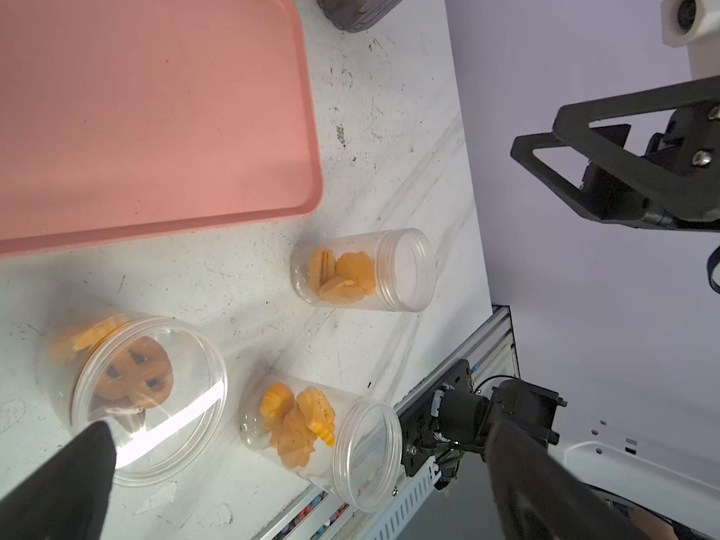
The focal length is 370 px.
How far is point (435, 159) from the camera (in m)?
0.60
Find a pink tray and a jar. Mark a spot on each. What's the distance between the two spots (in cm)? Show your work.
Pink tray: at (99, 81), depth ≈ 26.5 cm
Jar: at (327, 433), depth ≈ 25.9 cm
Offset across the image ≈ 28.2 cm
Depth offset = 26.5 - 25.9 = 0.6 cm
Total distance = √(offset across the image² + depth offset²) = √(28.2² + 0.6²) = 28.2 cm
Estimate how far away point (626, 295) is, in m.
0.61
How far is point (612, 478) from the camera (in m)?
0.37
